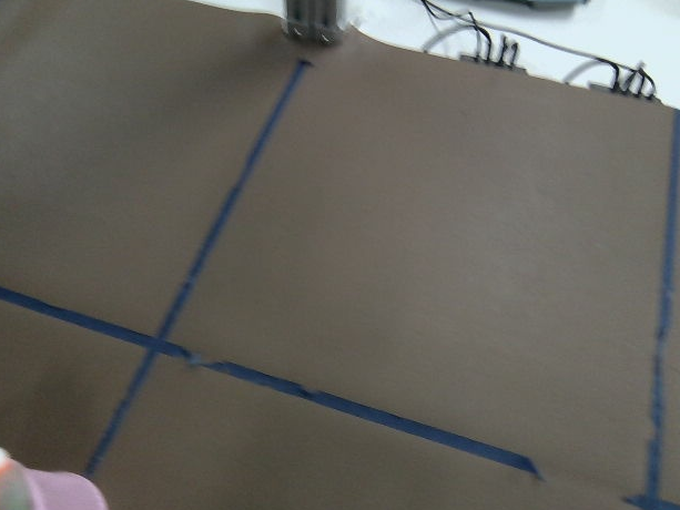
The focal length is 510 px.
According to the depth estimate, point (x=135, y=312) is 432 mm from the camera.
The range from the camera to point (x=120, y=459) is 379 mm.
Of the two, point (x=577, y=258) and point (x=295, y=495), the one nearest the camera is point (x=295, y=495).
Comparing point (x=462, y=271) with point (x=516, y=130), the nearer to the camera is point (x=462, y=271).
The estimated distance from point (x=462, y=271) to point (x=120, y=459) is 311 mm.
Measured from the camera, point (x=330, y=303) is 437 mm away.
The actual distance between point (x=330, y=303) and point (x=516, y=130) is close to 268 mm.
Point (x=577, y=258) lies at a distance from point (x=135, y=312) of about 387 mm.
